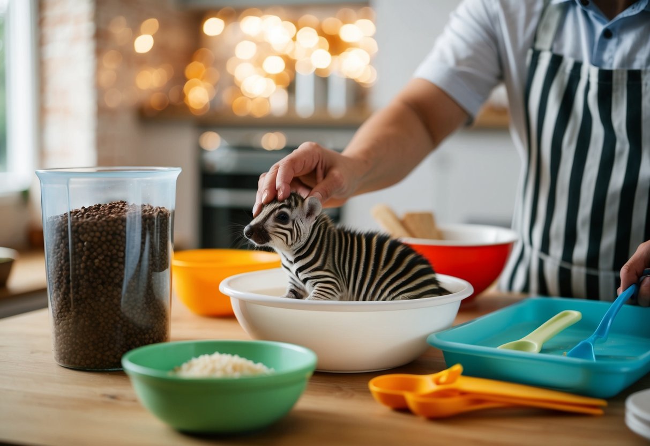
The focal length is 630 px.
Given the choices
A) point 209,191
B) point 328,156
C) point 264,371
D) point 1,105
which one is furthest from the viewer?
point 209,191

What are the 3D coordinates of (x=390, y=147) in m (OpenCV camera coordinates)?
(0.14, -0.16, 1.31)

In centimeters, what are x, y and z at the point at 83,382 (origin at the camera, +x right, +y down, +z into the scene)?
(-29, 19, 75)

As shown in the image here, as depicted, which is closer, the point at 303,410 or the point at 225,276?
the point at 303,410

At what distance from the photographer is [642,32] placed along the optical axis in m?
1.22

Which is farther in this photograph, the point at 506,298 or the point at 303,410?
the point at 506,298

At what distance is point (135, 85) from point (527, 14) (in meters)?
2.96

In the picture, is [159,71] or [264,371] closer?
[264,371]

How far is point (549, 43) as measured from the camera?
1.31 metres

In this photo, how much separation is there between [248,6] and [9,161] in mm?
1741

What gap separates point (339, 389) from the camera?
2.42 ft

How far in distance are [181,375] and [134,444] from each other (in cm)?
7

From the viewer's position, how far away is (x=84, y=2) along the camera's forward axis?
3.30m

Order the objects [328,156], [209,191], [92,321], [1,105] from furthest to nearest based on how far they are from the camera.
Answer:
[209,191]
[1,105]
[328,156]
[92,321]

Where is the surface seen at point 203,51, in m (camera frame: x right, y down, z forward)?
(-0.88, -1.24, 4.56)

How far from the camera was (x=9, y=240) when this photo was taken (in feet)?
10.1

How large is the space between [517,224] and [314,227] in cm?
79

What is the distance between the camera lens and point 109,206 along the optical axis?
0.81 meters

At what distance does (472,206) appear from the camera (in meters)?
3.53

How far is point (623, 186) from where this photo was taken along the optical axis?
127 centimetres

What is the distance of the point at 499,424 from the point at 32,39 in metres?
3.37

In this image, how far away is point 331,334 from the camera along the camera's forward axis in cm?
76

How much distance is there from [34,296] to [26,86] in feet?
5.67
